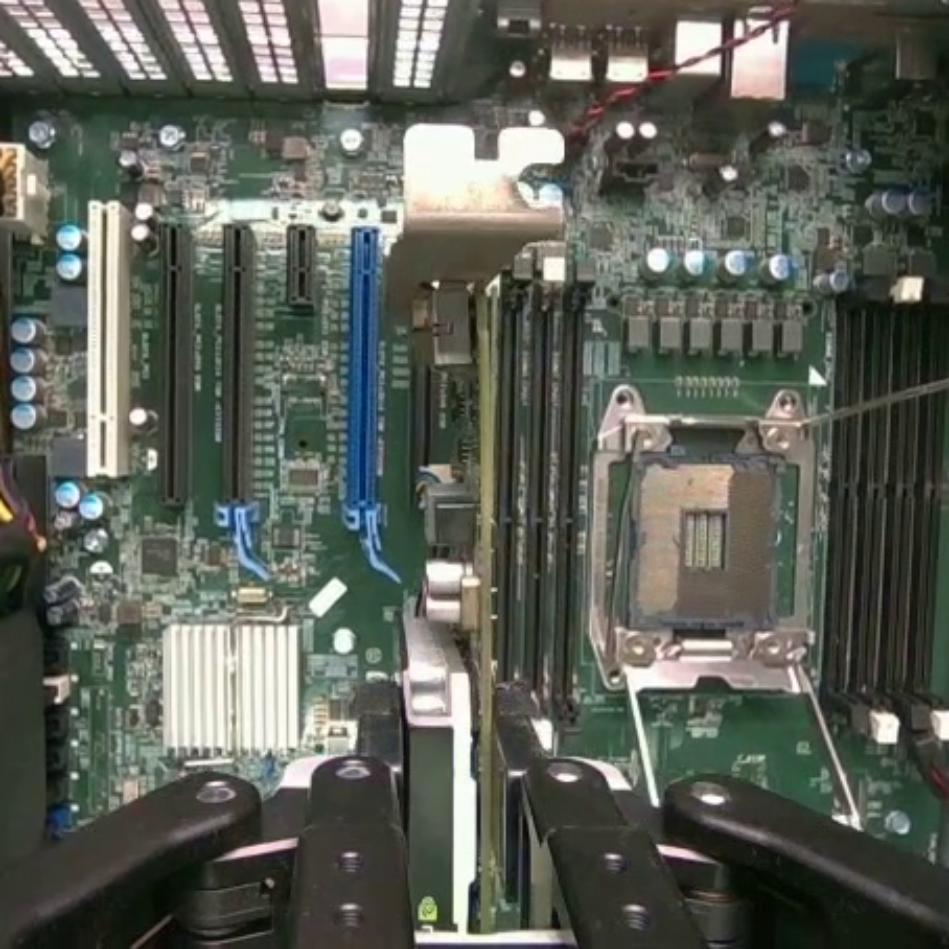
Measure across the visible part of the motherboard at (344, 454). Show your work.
True span ≈ 28.6 cm
Opposite edges: (18, 445), (877, 470)
Span in pixels = √((877 − 18)² + (470 − 445)²) = 859 px
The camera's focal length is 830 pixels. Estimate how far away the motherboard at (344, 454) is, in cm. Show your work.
Depth = focal length × true span / span in pixels = 830 × 28.6 / 859 = 27.6 cm
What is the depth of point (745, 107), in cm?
25.3
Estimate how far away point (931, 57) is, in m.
0.251
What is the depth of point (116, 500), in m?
0.271
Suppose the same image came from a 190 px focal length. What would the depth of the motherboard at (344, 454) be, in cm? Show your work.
Depth = focal length × true span / span in pixels = 190 × 28.6 / 859 = 6.3 cm
